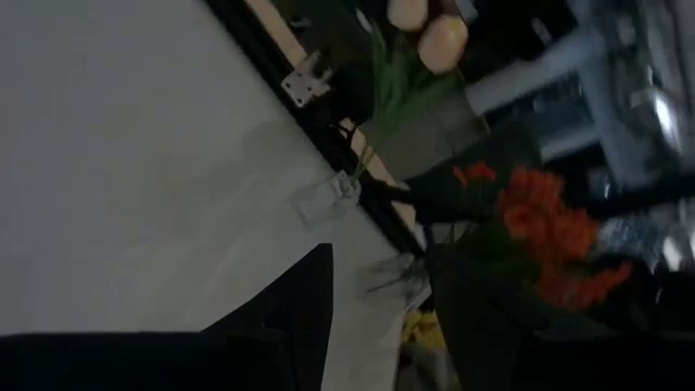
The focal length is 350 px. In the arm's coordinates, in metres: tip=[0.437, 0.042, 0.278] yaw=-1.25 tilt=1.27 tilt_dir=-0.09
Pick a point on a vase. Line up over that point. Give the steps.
Vase: pixel (324, 200)
Going straight down, the gripper lands at: (40, 388)
Error right in the picture ≈ 0.190 m
Error up in the picture ≈ 0.261 m
Picture right, in the arm's axes = (cos(yaw), sin(yaw)) = (cos(-1.25), sin(-1.25)) = (0.315, -0.949)
Picture up, in the arm's axes = (-sin(yaw), cos(yaw)) = (0.949, 0.315)
Move = error right × picture right + error up × picture up = 0.190 × (0.315, -0.949) + 0.261 × (0.949, 0.315) = (0.308, -0.098) m
Target = tip + move = (0.437, 0.042) + (0.308, -0.098) = (0.745, -0.056) m
Distance to move = √(0.308² + (-0.098)²) = 0.323 m
Already lined up (within 0.02 m)? 0.323 ≥ 0.02, so no
